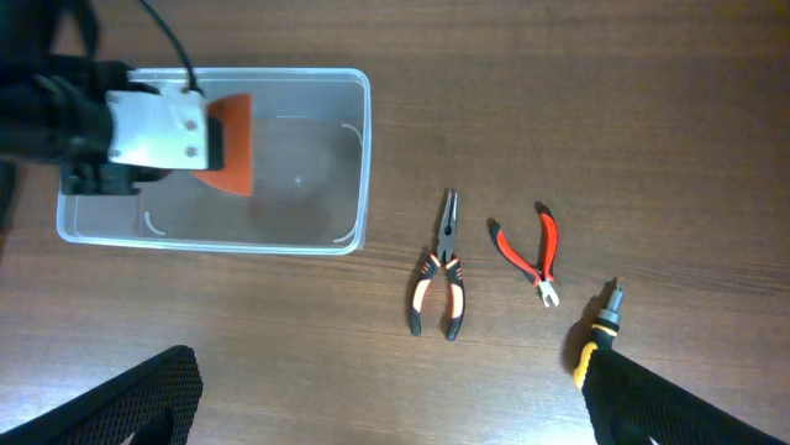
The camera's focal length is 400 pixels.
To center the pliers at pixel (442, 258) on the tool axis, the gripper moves 5.6 cm to the right and 15.9 cm down.
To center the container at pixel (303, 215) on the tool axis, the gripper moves 11.0 cm to the left and 12.5 cm down.
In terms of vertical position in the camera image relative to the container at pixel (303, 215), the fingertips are further down.
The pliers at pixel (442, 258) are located 37.0 cm from the end effector's fingertips.
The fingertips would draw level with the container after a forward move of 37.4 cm.
